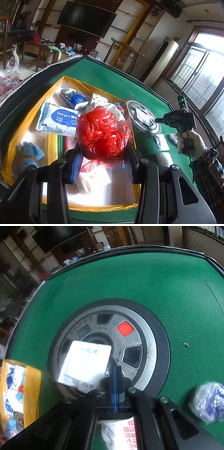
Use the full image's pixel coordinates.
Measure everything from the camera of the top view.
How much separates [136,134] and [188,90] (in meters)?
1.893

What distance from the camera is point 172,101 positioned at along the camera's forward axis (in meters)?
1.701

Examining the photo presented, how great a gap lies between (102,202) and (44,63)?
2.165 metres

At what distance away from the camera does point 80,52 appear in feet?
6.871

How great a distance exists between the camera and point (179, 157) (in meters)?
0.372

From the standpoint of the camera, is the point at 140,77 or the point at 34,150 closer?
the point at 34,150

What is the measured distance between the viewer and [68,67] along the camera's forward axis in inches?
16.94

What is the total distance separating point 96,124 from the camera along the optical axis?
9.6 cm

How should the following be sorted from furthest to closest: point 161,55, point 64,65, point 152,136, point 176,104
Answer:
point 161,55 > point 176,104 > point 64,65 > point 152,136

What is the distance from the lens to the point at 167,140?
41.5 cm

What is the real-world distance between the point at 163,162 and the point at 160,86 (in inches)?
87.42

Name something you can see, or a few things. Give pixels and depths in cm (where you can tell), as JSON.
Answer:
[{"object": "smaller blue-and-white patterned pack", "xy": [73, 100], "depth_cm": 25.9}, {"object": "crumpled red plastic bag", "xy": [102, 132], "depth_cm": 9.5}, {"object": "light blue fuzzy cloth", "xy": [30, 152], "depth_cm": 11.3}, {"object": "shallow yellow-rimmed cardboard tray", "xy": [27, 118], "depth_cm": 14.0}, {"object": "green felt counter", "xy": [108, 80], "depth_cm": 54.6}, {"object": "plaid sleeve", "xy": [211, 172]}]

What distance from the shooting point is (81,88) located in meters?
0.321

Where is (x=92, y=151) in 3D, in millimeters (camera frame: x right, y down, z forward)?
(-16, 35, 88)

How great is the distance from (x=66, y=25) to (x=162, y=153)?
110.43 inches

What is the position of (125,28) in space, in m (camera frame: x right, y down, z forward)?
(0.348, -1.878, 1.836)

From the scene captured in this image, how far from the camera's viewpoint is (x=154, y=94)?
32.94 inches

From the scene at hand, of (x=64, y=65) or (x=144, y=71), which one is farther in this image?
(x=144, y=71)
